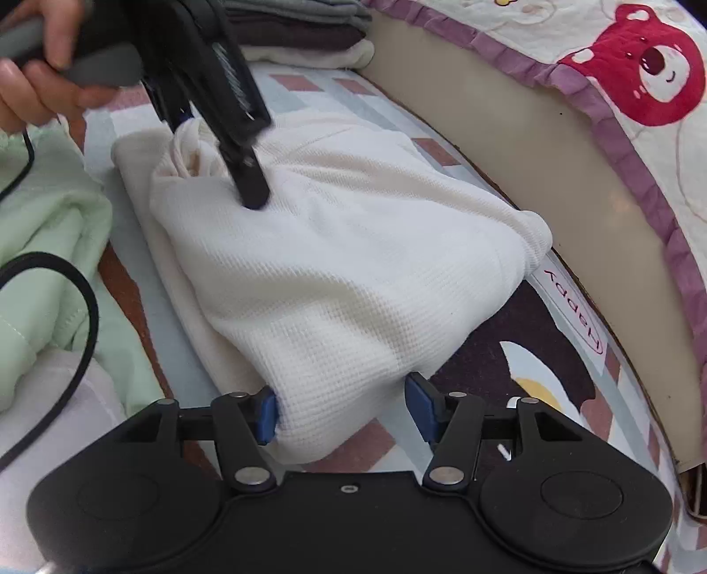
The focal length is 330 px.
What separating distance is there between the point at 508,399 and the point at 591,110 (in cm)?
37.8

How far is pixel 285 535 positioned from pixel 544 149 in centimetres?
55.4

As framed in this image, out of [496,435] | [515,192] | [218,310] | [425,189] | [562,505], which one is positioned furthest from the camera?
[515,192]

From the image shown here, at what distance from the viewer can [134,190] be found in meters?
0.184

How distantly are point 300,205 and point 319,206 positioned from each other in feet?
0.039

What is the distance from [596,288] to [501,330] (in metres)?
0.302

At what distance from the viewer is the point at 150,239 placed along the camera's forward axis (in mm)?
175

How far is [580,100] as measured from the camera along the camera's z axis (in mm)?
276

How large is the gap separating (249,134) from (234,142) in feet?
0.038

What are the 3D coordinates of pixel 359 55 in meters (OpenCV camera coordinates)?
(0.026, -0.489, 0.504)

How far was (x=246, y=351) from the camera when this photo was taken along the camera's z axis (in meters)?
0.132

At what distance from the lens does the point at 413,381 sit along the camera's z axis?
4.56 inches

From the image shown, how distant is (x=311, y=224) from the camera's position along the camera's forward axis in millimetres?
171

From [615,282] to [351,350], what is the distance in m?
0.510

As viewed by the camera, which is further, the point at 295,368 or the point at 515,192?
the point at 515,192

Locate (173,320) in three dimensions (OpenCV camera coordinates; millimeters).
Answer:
(-96, 8, 165)

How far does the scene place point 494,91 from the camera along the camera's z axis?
1.344ft

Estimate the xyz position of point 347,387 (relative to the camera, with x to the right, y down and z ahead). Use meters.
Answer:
(0.001, 0.030, 0.117)

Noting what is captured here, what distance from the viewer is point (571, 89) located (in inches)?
10.79

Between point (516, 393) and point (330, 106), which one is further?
point (330, 106)

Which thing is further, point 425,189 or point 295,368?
point 425,189

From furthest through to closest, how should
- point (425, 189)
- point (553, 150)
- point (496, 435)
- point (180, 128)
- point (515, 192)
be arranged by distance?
1. point (515, 192)
2. point (553, 150)
3. point (425, 189)
4. point (180, 128)
5. point (496, 435)

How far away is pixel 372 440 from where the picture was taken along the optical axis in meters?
0.181
